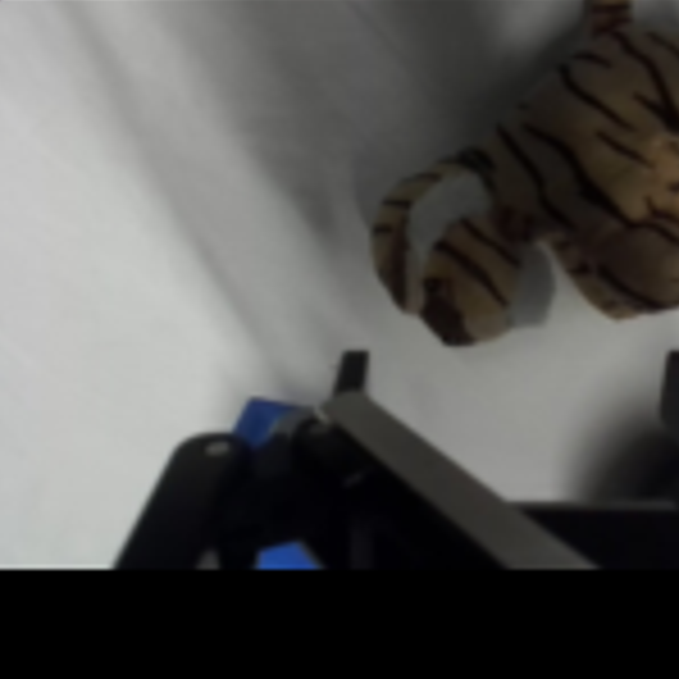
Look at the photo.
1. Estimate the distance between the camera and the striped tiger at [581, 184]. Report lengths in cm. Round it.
I'd estimate 15 centimeters.
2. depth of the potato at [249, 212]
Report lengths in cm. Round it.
I don't see any potato in this image.
